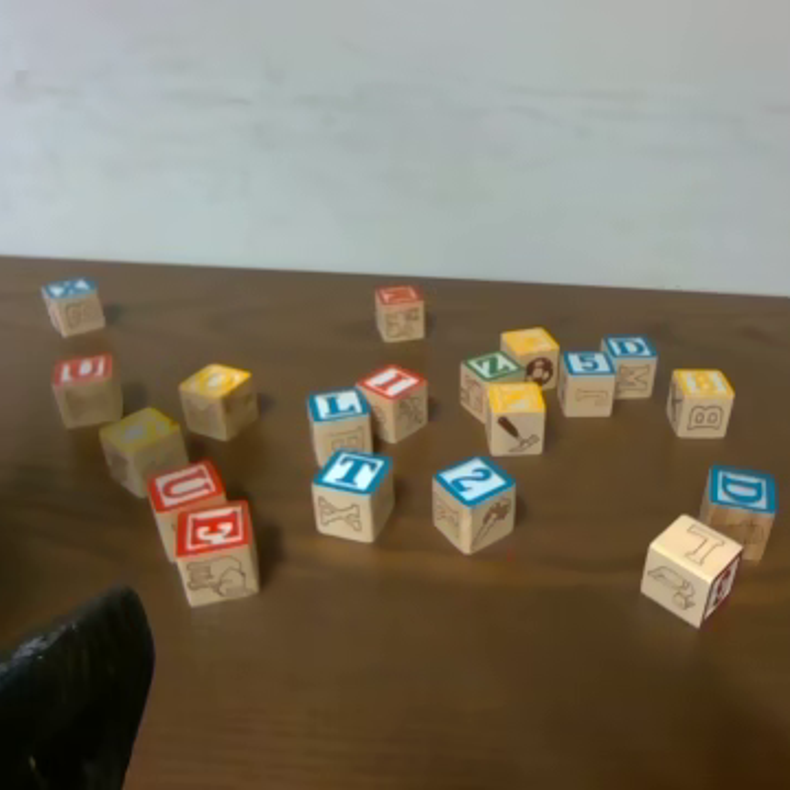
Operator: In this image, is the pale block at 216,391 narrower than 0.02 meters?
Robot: no
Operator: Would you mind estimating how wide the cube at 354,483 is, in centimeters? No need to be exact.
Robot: Best guess: 4 centimeters.
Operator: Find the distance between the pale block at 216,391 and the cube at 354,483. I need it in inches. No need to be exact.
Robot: 5 inches or so.
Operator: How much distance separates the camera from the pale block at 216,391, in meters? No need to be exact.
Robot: 0.40 meters from the camera.
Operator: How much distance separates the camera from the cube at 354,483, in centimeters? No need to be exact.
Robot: 33 centimeters from the camera.
